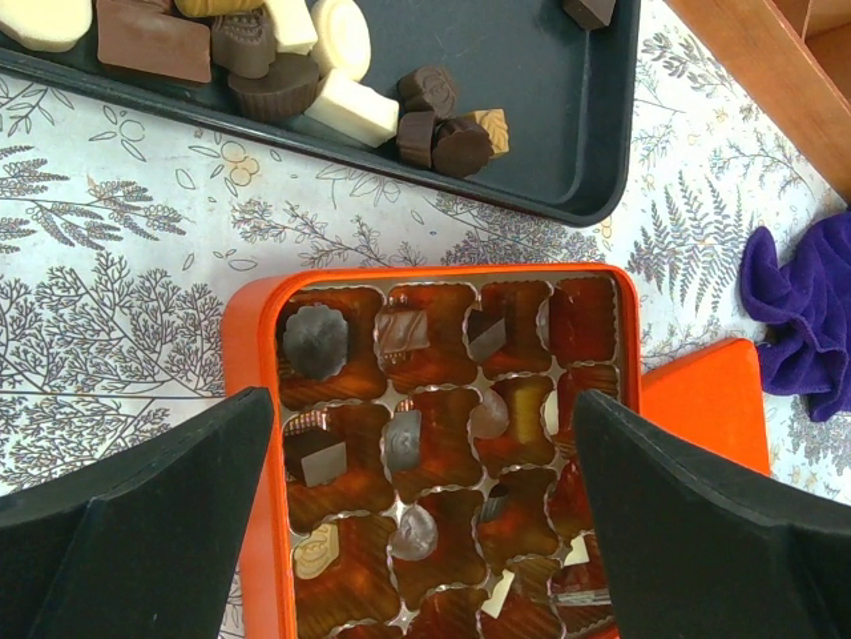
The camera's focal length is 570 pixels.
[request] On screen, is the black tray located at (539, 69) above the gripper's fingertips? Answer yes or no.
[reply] Yes.
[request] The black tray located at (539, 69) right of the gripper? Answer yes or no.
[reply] yes
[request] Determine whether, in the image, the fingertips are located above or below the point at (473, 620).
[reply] The fingertips appear above the point at (473, 620) in the image.
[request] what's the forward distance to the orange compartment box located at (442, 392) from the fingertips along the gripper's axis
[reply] Roughly 5.7 cm.
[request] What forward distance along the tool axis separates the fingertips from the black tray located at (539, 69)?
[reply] About 23.0 cm along the axis.
